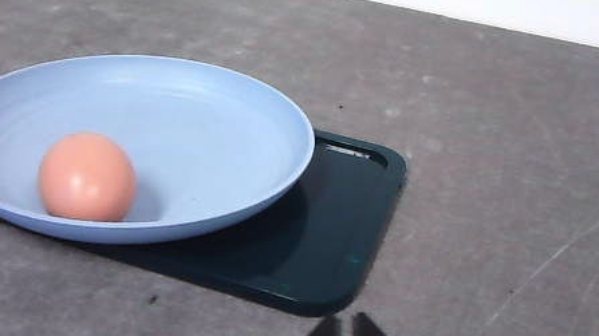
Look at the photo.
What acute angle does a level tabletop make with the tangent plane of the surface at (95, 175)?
21°
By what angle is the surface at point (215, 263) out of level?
10°
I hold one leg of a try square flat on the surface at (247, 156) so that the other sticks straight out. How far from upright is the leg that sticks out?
11°
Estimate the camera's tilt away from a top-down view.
58°
